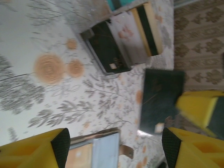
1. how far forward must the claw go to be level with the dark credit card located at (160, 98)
75 mm
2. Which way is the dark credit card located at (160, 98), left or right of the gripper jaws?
right
